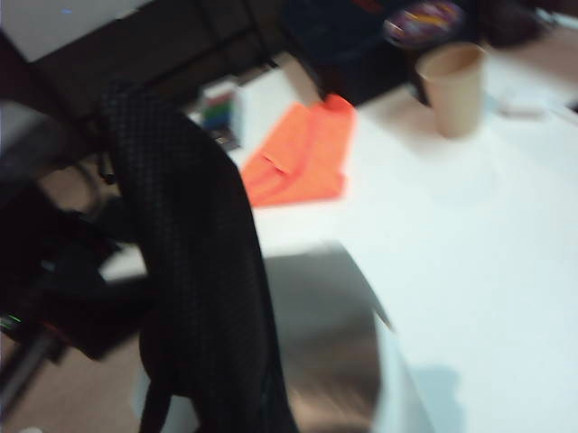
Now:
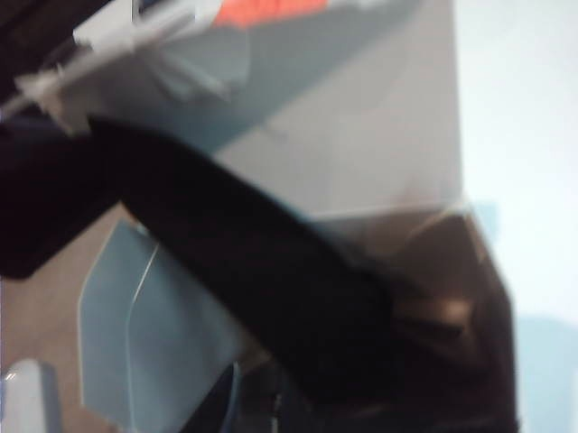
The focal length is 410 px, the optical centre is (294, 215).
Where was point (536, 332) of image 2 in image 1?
out of view
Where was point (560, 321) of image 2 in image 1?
out of view
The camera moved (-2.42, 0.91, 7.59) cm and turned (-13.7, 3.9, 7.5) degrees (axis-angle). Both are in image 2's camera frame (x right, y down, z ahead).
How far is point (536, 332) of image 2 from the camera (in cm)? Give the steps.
Same point in image 1: out of view, so can't triangulate
Depth by eye ≈ 26.1 cm
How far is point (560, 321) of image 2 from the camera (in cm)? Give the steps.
Same point in image 1: out of view, so can't triangulate
Depth by eye ≈ 25.9 cm
